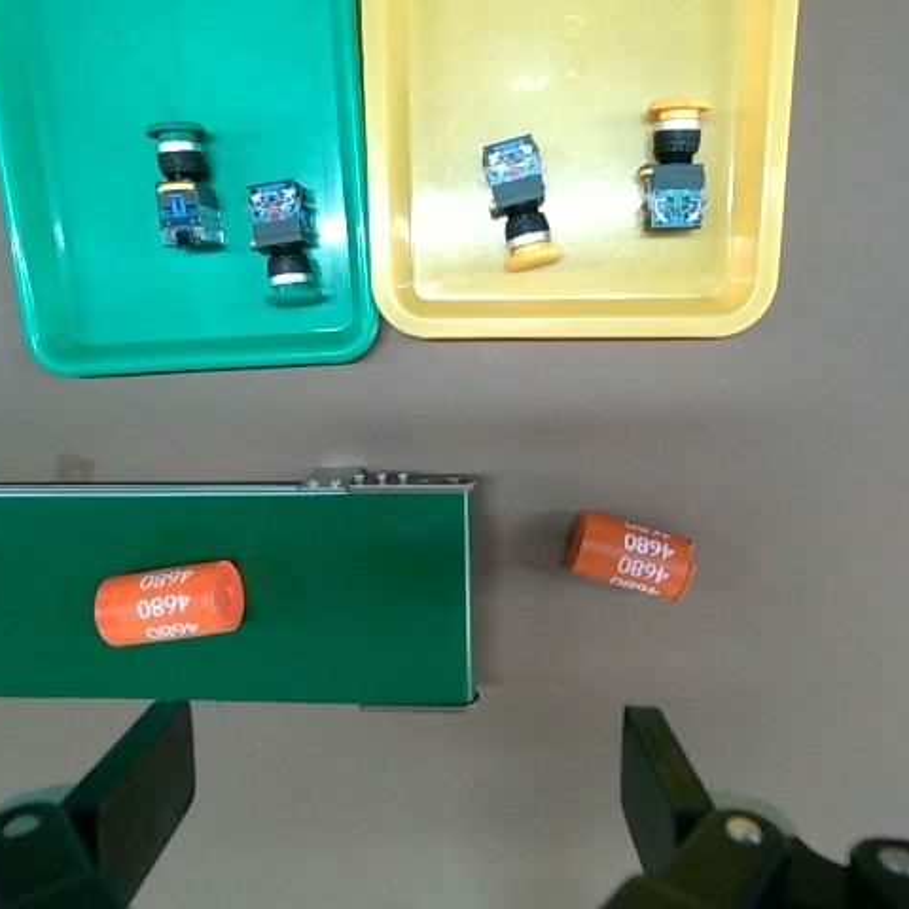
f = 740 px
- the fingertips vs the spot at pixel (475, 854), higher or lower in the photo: higher
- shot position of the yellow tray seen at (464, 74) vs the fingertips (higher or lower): higher
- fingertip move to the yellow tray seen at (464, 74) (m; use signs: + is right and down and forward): (0.015, -0.275, 0.353)
